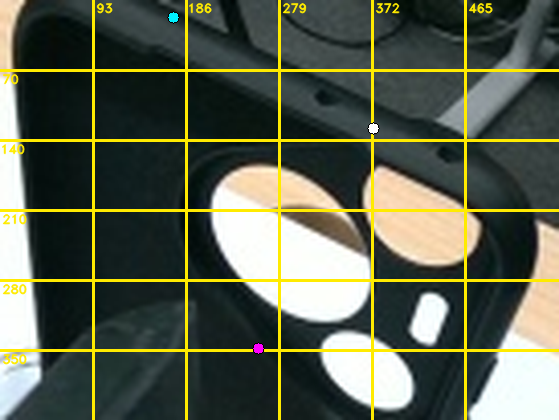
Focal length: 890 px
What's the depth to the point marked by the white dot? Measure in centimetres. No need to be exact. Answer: 11
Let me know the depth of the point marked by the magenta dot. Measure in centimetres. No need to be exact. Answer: 15
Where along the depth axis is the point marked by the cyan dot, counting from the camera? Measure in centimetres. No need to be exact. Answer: 12
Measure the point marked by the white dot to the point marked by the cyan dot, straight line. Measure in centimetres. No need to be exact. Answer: 3
